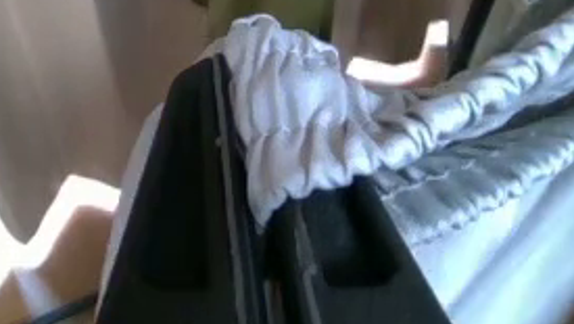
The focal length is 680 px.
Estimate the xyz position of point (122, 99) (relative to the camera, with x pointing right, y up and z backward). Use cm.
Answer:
(-21.0, 8.0, -85.3)

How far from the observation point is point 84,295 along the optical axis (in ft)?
3.20

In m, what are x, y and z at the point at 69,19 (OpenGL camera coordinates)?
(-0.242, 0.159, -0.733)

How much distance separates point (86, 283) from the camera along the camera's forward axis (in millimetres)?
984

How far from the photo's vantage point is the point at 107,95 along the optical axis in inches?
33.05

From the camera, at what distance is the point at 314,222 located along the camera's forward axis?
0.287 feet

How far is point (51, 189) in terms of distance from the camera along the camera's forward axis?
98.9 cm

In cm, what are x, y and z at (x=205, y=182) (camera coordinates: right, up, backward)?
(-1.0, -0.3, -8.6)

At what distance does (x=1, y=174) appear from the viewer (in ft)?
2.75

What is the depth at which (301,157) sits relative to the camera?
0.291ft

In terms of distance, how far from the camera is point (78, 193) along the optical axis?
1.02 meters

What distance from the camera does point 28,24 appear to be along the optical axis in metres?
0.74
